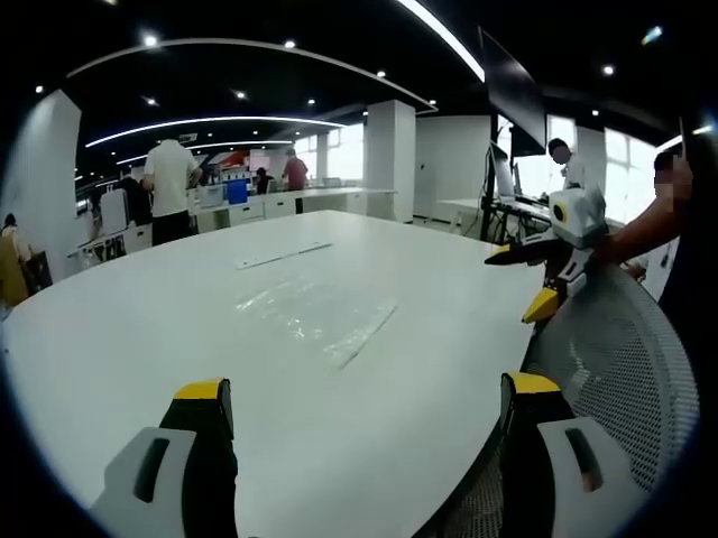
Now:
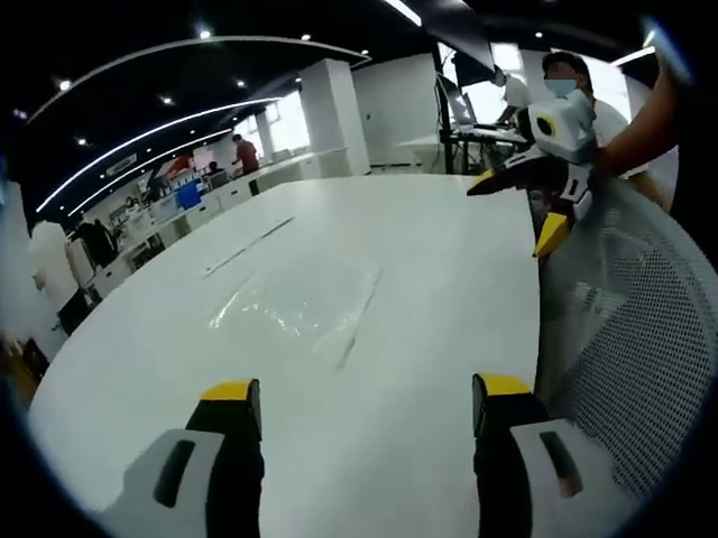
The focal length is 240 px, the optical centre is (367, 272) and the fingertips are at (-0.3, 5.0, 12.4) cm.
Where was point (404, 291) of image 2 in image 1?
[410, 328]
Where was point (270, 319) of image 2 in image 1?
[290, 320]
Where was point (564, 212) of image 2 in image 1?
[557, 289]
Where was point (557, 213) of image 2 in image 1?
[549, 289]
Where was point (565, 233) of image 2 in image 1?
[555, 307]
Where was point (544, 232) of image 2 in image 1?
[534, 303]
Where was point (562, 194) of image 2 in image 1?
[560, 273]
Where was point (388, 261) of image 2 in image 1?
[404, 302]
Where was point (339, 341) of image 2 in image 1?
[344, 352]
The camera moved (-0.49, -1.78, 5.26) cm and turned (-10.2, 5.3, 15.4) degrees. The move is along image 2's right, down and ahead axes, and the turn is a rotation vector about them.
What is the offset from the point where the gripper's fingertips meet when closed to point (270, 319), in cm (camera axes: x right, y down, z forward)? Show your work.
Match in image 1: (290, 320)
Lens distortion: small
With the camera's turn undone = (290, 320) rotated by (10.2, -5.3, -15.4) degrees = (278, 300)
Parallax in y = 300 − 319 = -19 px
Pixels from centre = 300 − 272 = 28 px
Depth = (focal length × move down − pixels from centre × move ahead) ÷ parallax = (240 × (-1.78) − 28 × 5.26) ÷ (-19) = (-427.2 − 147.28) ÷ (-19) = -574.48 ÷ (-19) = 30.2 cm
Right of the camera ≈ -13.0 cm
Down from the camera ≈ 6.5 cm
From the fingertips = (right, down, depth) − fingertips = (-13.0, 6.5, 30.2) − (-0.3, 5.0, 12.4) = (-12.7, 1.5, 17.8) cm
Between the fingers? no
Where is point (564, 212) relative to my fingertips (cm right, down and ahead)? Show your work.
Match in image 1: (557, 289)
Lens distortion: too large to triangulate
Depth ≈ 17.3 cm
Right of the camera ≈ 19.8 cm
Down from the camera ≈ -6.0 cm
From the fingertips = (right, down, depth) − fingertips = (19.8, -6.0, 17.3) − (-0.3, 5.0, 12.4) = (20.1, -11.0, 4.9) cm
Between the fingers? no
